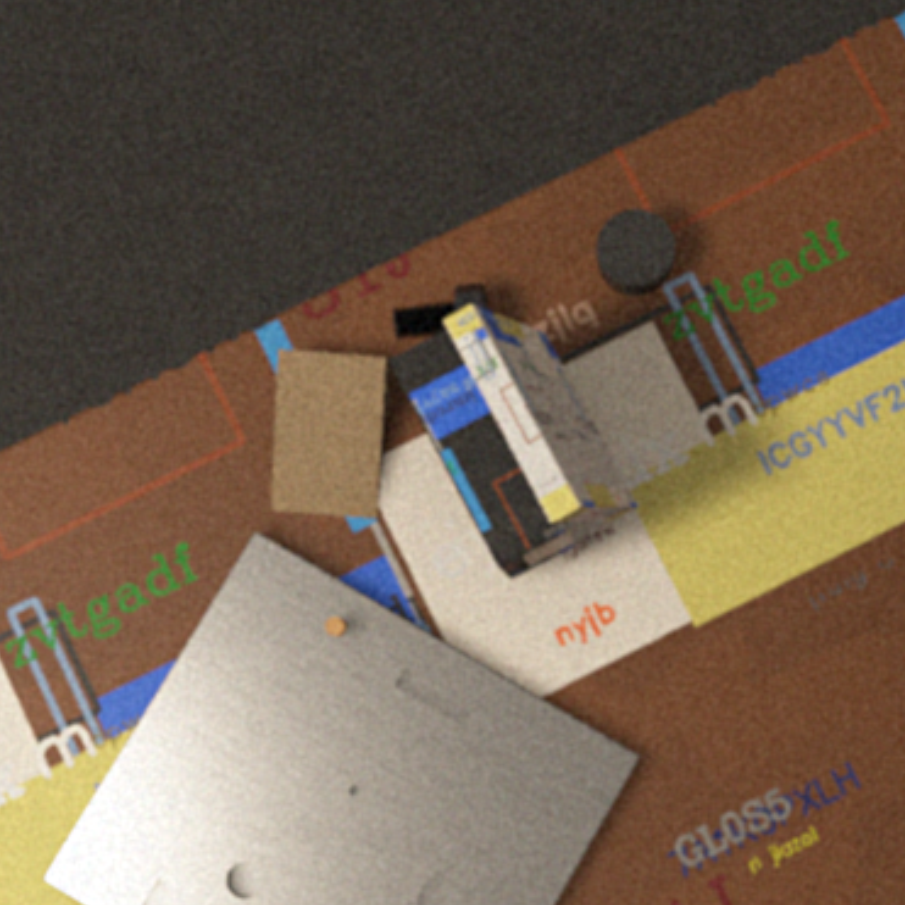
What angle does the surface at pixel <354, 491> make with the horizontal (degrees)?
17
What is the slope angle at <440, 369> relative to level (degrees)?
0
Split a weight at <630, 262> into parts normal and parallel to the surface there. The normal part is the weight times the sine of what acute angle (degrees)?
90
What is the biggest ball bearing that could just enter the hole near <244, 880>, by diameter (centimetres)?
1.6
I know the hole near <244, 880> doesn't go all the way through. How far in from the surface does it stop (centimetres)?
0.7
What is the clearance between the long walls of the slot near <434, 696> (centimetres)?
0.9
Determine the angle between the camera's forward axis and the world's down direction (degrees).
10
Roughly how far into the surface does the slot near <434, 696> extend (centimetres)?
0.4
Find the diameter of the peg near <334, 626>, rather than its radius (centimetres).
0.8
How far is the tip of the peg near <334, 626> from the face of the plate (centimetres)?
1.1
